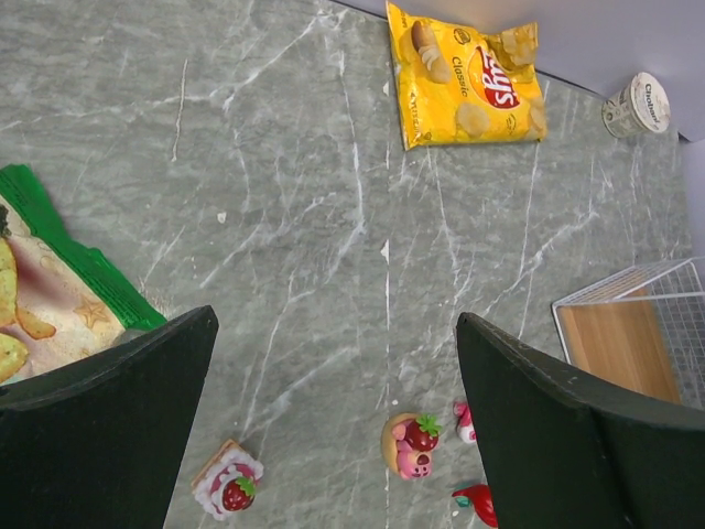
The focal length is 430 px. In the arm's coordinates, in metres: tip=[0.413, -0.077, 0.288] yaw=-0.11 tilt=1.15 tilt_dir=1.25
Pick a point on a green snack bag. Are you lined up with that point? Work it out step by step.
Green snack bag: pixel (72, 302)
Where the gripper would land if it went straight down: (215, 343)
Error right in the picture ≈ -0.104 m
Error up in the picture ≈ 0.019 m
Picture right, in the arm's axes = (cos(yaw), sin(yaw)) = (cos(-0.11), sin(-0.11)) = (0.994, -0.110)
Picture up, in the arm's axes = (-sin(yaw), cos(yaw)) = (0.110, 0.994)
Move = error right * picture right + error up * picture up = -0.104 * (0.994, -0.110) + 0.019 * (0.110, 0.994) = (-0.101, 0.030) m
Goal = tip + move = (0.413, -0.077) + (-0.101, 0.030) = (0.312, -0.047) m
Distance to move = sqrt((-0.101)^2 + 0.030^2) = 0.105 m
Lined up (within 0.02 m)? 0.105 >= 0.02, so no
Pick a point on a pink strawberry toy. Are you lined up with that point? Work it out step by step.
Pink strawberry toy: pixel (464, 434)
Where the gripper would land if it went straight down: (215, 343)
Error right in the picture ≈ 0.263 m
Error up in the picture ≈ -0.090 m
Picture right, in the arm's axes = (cos(yaw), sin(yaw)) = (cos(-0.11), sin(-0.11)) = (0.994, -0.110)
Picture up, in the arm's axes = (-sin(yaw), cos(yaw)) = (0.110, 0.994)
Move = error right * picture right + error up * picture up = 0.263 * (0.994, -0.110) + (-0.090) * (0.110, 0.994) = (0.252, -0.118) m
Goal = tip + move = (0.413, -0.077) + (0.252, -0.118) = (0.665, -0.195) m
Distance to move = sqrt(0.252^2 + (-0.118)^2) = 0.278 m
Lined up (within 0.02 m)? 0.278 >= 0.02, so no
